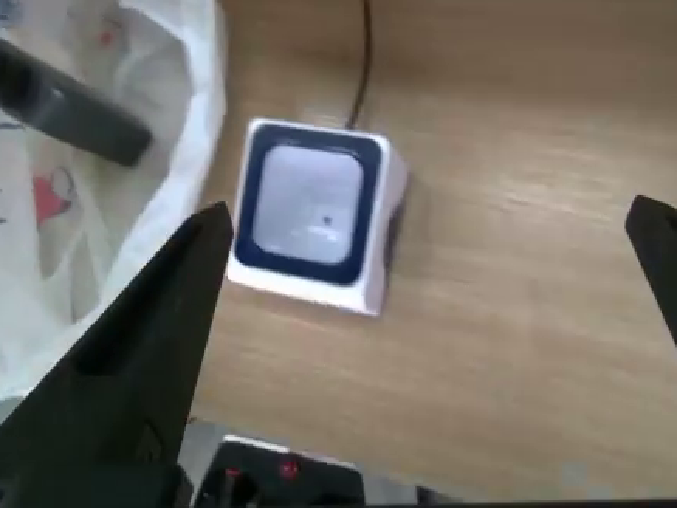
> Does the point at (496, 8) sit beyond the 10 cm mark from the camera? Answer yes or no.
Yes.
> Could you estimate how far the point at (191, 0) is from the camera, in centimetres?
About 34.2 cm.
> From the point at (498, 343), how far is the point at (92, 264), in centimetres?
I get 29.2 cm.
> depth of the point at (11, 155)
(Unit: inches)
Estimated at 15.6 in.
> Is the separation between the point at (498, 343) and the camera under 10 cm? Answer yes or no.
No.
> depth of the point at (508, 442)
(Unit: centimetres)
Roughly 29.9 cm from the viewpoint.
